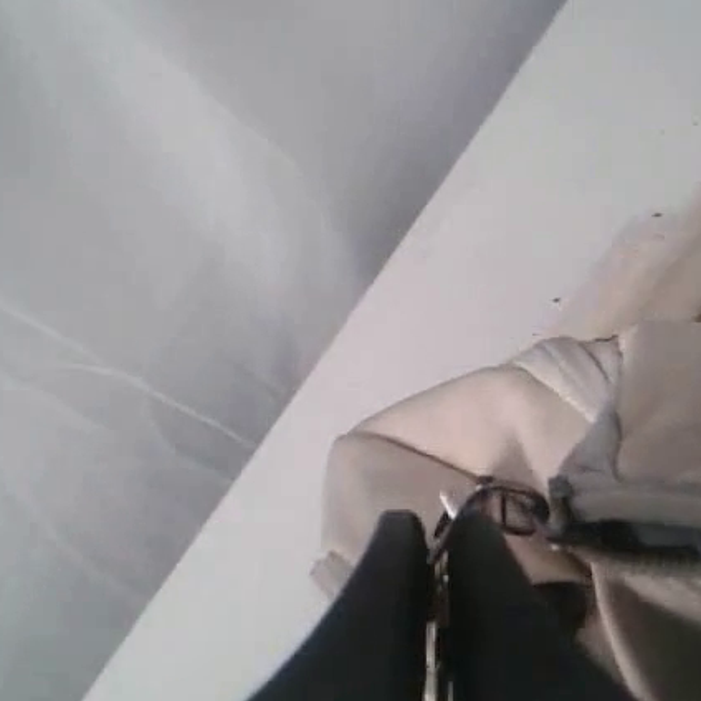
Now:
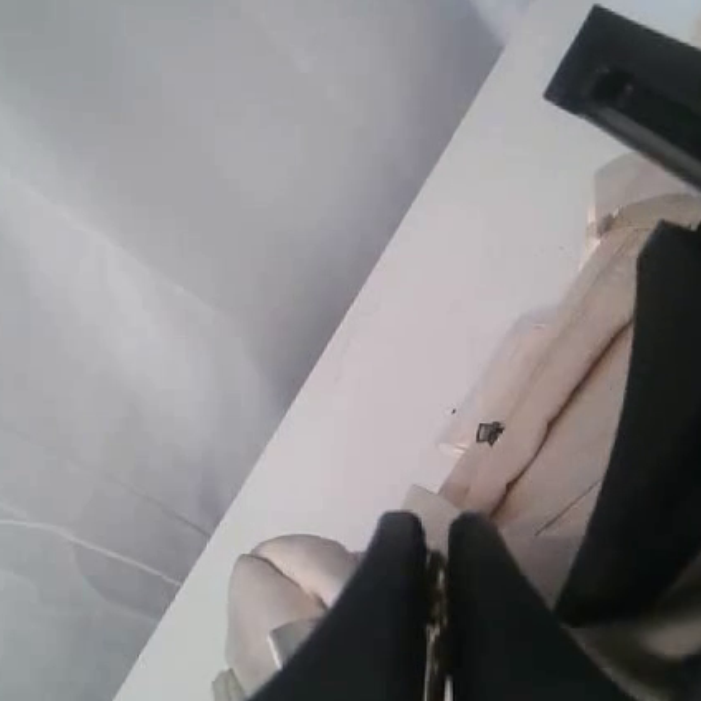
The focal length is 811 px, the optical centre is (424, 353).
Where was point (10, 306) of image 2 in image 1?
[90, 141]
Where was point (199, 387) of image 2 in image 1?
[280, 247]
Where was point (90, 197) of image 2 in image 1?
[175, 26]
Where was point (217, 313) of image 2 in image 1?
[303, 169]
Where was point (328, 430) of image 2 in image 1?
[413, 304]
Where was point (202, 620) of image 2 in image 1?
[274, 484]
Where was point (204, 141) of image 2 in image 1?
out of view
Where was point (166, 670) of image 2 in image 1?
[236, 528]
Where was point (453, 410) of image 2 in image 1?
[557, 299]
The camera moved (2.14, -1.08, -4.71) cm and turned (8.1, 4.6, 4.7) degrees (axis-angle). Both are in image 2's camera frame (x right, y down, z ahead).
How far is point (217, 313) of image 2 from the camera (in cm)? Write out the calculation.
Same point in image 1: (303, 169)
Lens distortion: small
Corrected for the turn = (303, 169) rotated by (-8.1, -4.6, -4.7) degrees = (229, 298)
Disparity in y = 298 - 313 = -15 px
Pixels from centre = 298 - 353 = -55 px
Depth = (focal length * move down - pixels from centre * move ahead) / disparity = (811 * (-1.08) - (-55) * (-4.71)) / (-15) = (-875.88 - 259.05) / (-15) = -1134.93 / (-15) = 75.7 cm
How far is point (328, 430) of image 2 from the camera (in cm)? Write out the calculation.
Same point in image 1: (413, 304)
Lens distortion: small
Corrected for the turn = (413, 304) rotated by (-8.1, -4.6, -4.7) degrees = (348, 423)
Disparity in x = 348 - 328 = 20 px
Pixels from centre = 348 - 424 = -76 px
Depth = (focal length * move right - pixels from centre * move ahead) / disparity = (811 * 2.14 - (-76) * (-4.71)) / 20 = (1735.54 - 357.96) / 20 = 1377.58 / 20 = 68.9 cm
